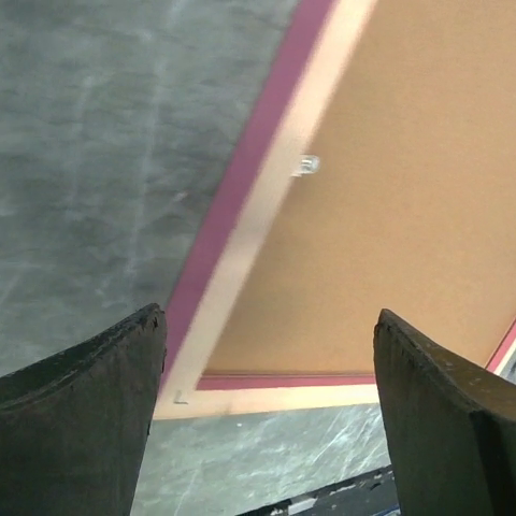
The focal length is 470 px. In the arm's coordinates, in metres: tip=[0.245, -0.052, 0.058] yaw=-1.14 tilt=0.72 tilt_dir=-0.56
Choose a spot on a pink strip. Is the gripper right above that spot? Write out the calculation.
Pink strip: at (197, 284)
Going straight down, the gripper lands at: (220, 272)
Offset right in the image ≈ -0.006 m
Offset up in the image ≈ -0.007 m
Image right, in the arm's axes = (cos(yaw), sin(yaw)) = (cos(-1.14), sin(-1.14)) = (0.418, -0.909)
Image up, in the arm's axes = (-sin(yaw), cos(yaw)) = (0.909, 0.418)
Move = offset right × image right + offset up × image up = -0.006 × (0.418, -0.909) + (-0.007) × (0.909, 0.418) = (-0.009, 0.003) m
Goal = tip + move = (0.245, -0.052) + (-0.009, 0.003) = (0.236, -0.049) m
Distance to move = √((-0.009)² + 0.003²) = 0.009 m
Lined up (within 0.02 m)? 0.009 < 0.02, so yes
